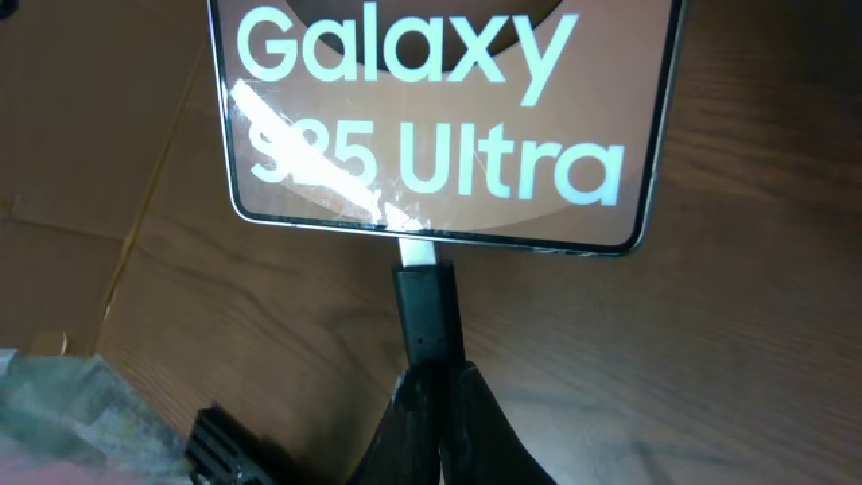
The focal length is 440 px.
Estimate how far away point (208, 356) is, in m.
0.592
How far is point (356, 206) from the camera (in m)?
0.089
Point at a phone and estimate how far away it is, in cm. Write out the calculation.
Pixel: (441, 120)
Edges: (222, 127), (664, 127)
Span in the image = 664 - 222 = 442 px
Actual span ≈ 8.5 cm
Distance from the camera = focal length * actual span / span in the image = 440 * 8.5 / 442 = 8.5 cm
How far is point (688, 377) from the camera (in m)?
0.309
